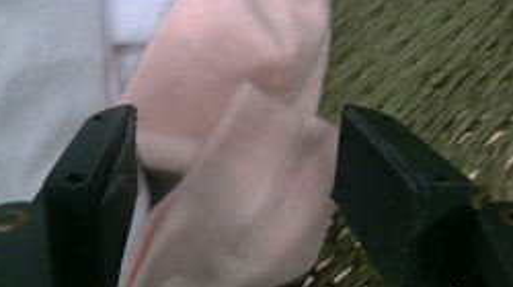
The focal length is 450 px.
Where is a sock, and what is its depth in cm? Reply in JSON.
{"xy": [232, 236], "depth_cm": 10.3}
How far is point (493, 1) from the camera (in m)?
0.199
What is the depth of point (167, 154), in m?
0.114
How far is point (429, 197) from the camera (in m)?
0.067
